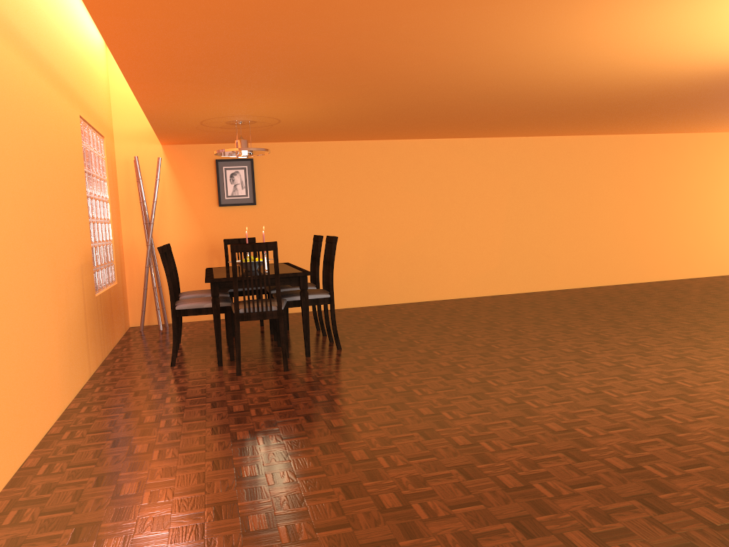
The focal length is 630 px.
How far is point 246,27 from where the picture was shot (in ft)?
8.52

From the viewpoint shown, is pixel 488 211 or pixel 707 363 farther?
pixel 488 211

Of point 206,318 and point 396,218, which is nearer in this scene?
point 206,318

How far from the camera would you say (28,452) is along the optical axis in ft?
8.62

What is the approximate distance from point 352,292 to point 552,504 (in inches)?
185

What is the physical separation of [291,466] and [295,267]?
8.18ft

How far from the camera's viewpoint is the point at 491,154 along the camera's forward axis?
683 centimetres

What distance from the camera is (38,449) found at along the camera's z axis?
269cm

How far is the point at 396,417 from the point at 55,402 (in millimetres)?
1689

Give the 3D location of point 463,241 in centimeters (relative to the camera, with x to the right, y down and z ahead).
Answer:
(107, -34, 682)

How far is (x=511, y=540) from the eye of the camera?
174 centimetres

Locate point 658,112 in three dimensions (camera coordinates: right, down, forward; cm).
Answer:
(260, -143, 560)

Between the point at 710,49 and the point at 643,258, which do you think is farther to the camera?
the point at 643,258

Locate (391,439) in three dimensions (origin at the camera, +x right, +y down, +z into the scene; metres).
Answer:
(0.11, 0.68, 2.58)

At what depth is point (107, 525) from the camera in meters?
1.96

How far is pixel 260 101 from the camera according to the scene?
4.16m

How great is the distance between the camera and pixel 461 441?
8.26 ft

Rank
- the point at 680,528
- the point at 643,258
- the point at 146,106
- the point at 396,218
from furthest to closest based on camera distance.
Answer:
1. the point at 643,258
2. the point at 396,218
3. the point at 146,106
4. the point at 680,528

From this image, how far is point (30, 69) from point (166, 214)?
3.01 metres

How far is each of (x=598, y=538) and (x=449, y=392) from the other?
1.52 meters

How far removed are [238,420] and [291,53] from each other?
176cm

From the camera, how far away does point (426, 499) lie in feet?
6.63

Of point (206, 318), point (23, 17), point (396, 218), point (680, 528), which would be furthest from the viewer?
point (396, 218)
